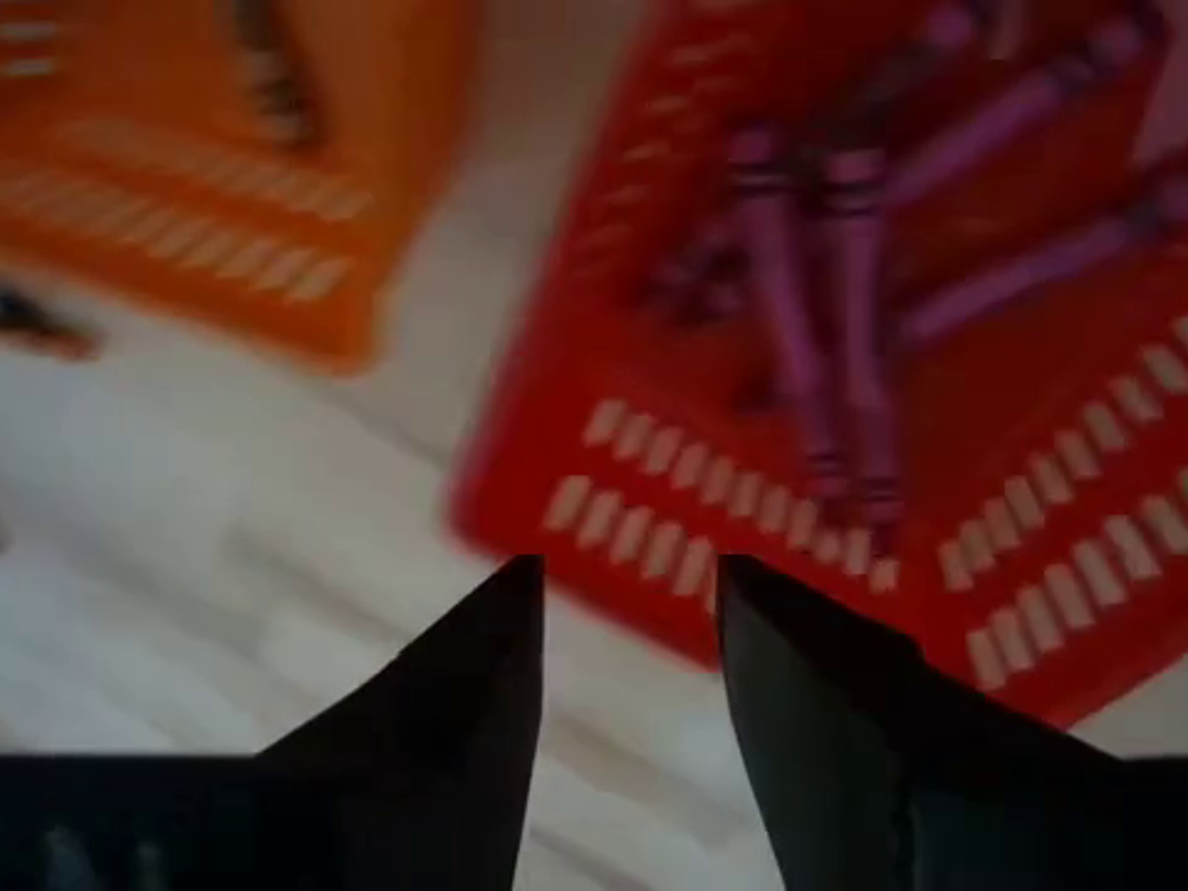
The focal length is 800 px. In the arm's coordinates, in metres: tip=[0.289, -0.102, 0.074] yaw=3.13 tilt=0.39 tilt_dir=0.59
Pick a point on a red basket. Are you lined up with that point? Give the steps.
Red basket: pixel (1065, 471)
Spot straight below the gripper: (741, 352)
Offset right in the picture ≈ 0.066 m
Offset up in the picture ≈ -0.013 m
Picture right, in the arm's axes = (cos(yaw), sin(yaw)) = (cos(3.13), sin(3.13)) = (-1.000, 0.012)
Picture up, in the arm's axes = (-sin(yaw), cos(yaw)) = (-0.012, -1.000)
Move = offset right × picture right + offset up × picture up = 0.066 × (-1.000, 0.012) + (-0.013) × (-0.012, -1.000) = (-0.066, 0.014) m
New position = tip + move = (0.289, -0.102) + (-0.066, 0.014) = (0.223, -0.088) m
Length of the move = √((-0.066)² + 0.014²) = 0.067 m
Lined up (within 0.02 m)? 0.067 ≥ 0.02, so no
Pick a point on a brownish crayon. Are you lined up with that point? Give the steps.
Brownish crayon: pixel (273, 73)
Spot straight below the gripper: (741, 352)
Offset right in the picture ≈ -0.100 m
Offset up in the picture ≈ 0.053 m
Picture right, in the arm's axes = (cos(yaw), sin(yaw)) = (cos(3.13), sin(3.13)) = (-1.000, 0.012)
Picture up, in the arm's axes = (-sin(yaw), cos(yaw)) = (-0.012, -1.000)
Move = offset right × picture right + offset up × picture up = -0.100 × (-1.000, 0.012) + 0.053 × (-0.012, -1.000) = (0.099, -0.054) m
New position = tip + move = (0.289, -0.102) + (0.099, -0.054) = (0.388, -0.156) m
Length of the move = √(0.099² + (-0.054)²) = 0.113 m
Lined up (within 0.02 m)? 0.113 ≥ 0.02, so no
